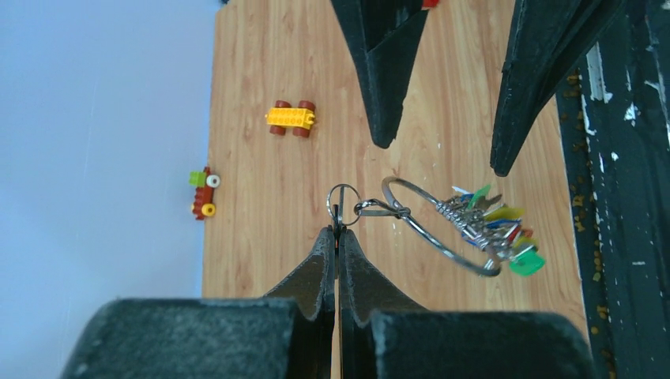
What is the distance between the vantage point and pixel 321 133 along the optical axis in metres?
0.589

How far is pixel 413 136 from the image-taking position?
18.91 inches

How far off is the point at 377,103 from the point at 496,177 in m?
0.312

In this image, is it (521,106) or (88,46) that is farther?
(88,46)

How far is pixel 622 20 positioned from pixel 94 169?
818mm

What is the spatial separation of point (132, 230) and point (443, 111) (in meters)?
0.624

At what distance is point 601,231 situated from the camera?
0.339m

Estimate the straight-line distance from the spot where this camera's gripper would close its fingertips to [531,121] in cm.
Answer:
8.8

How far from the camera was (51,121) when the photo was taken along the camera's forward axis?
593 millimetres

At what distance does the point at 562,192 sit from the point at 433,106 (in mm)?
192

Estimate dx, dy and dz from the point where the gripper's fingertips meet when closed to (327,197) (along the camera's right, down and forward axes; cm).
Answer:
(-2.1, -0.9, 41.4)

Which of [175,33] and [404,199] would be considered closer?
[404,199]

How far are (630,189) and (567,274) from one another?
10.2cm

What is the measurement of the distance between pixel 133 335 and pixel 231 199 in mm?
732

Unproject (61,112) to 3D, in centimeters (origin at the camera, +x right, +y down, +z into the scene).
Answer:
(-50.1, -14.4, 60.4)

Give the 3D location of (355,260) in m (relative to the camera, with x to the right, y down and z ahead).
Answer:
(0.004, 0.021, 0.103)

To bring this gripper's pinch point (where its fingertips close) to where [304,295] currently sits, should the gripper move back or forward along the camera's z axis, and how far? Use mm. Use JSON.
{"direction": "back", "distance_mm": 71}

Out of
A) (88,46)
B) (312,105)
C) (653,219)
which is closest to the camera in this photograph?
(653,219)

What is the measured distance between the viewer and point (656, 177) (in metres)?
0.317

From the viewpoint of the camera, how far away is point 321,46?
61.6 centimetres

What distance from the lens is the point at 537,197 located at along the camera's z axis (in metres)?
0.378

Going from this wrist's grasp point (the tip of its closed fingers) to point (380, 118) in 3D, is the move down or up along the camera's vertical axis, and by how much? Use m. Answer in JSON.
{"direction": "up", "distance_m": 0.050}

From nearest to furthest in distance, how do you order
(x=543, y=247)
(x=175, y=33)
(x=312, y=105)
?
1. (x=543, y=247)
2. (x=312, y=105)
3. (x=175, y=33)

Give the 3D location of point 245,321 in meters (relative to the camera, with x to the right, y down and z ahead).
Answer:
(-0.009, 0.012, 0.032)

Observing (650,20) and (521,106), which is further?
(650,20)

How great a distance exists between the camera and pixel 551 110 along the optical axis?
38.0 centimetres

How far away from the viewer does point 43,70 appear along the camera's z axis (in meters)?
0.591
